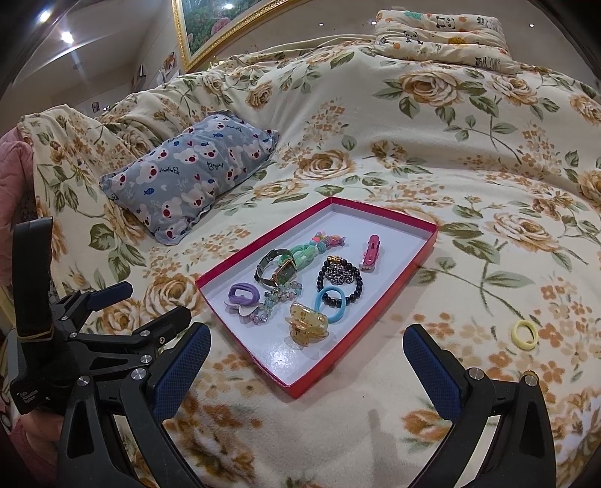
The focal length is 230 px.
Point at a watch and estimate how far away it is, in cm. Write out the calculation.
Pixel: (284, 273)
Endpoints: (254, 275), (294, 261)
Apparent size = sqrt((294 - 254)**2 + (275 - 261)**2) = 42 px
Physical size ~ 5.9 cm
Distance = focal length * physical size / apparent size = 230 * 5.9 / 42 = 32.3 cm
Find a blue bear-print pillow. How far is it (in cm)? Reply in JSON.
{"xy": [172, 185], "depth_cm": 52.7}
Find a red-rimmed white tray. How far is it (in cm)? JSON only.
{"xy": [408, 239], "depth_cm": 32.0}
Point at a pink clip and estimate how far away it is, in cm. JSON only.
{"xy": [370, 255], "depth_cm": 29.6}
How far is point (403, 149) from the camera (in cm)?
53.0
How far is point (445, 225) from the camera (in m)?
0.34
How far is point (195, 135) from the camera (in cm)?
60.6
